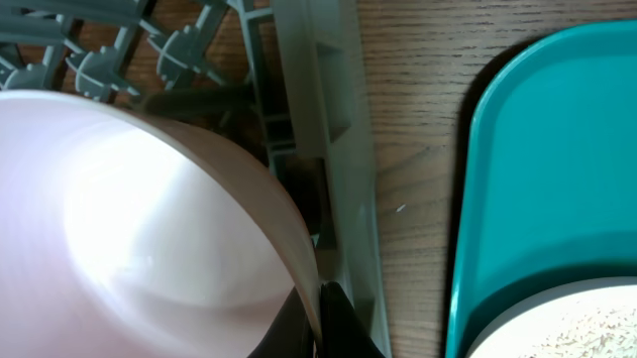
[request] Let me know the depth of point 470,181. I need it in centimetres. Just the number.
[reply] 17.5
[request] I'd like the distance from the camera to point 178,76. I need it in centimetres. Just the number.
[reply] 17.5
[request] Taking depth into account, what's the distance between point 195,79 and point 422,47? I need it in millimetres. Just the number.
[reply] 123
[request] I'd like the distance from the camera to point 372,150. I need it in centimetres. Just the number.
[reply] 18.7
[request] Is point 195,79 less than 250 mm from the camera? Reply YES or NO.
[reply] YES.
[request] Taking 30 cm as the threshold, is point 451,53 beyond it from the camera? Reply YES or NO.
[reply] NO.
